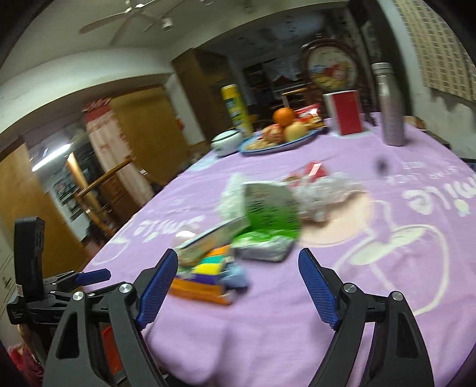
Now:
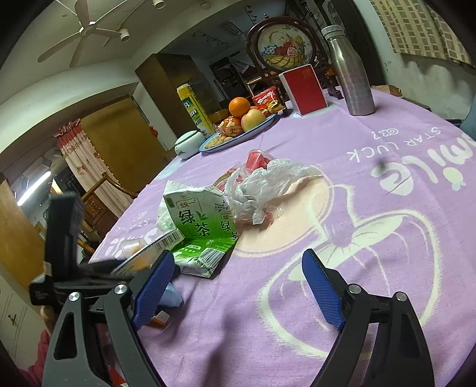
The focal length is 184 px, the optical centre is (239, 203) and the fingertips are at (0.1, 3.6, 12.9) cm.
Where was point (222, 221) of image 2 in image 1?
[287, 215]
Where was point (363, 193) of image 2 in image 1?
[397, 209]
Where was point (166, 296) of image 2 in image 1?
[235, 277]
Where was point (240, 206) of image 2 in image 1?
[307, 204]
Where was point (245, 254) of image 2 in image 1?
[308, 244]
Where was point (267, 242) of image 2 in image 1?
[327, 236]
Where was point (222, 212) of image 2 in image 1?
[289, 207]
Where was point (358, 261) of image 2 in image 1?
[395, 255]
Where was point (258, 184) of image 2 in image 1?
[324, 189]
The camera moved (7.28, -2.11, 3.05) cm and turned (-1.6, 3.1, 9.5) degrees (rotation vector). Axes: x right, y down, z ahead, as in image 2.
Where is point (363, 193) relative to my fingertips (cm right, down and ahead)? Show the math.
In image 1: (397, 209)
Lens distortion: too large to triangulate
Estimated depth ~ 16.1 cm
Right of the camera ~ 13.1 cm
Down from the camera ~ -1.0 cm
From the fingertips = (right, down, depth) - fingertips = (13.1, -1.0, 16.1) - (0.1, 3.6, 12.9) = (13.0, -4.6, 3.2) cm
Is that point where the fingertips would close? no
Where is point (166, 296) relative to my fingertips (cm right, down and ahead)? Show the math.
In image 1: (235, 277)
Lens distortion: too large to triangulate
Estimated depth ~ 14.8 cm
Right of the camera ~ -6.9 cm
Down from the camera ~ 8.8 cm
From the fingertips = (right, down, depth) - fingertips = (-6.9, 8.8, 14.8) - (0.1, 3.6, 12.9) = (-7.0, 5.2, 1.9) cm
Is that point where the fingertips would close? no
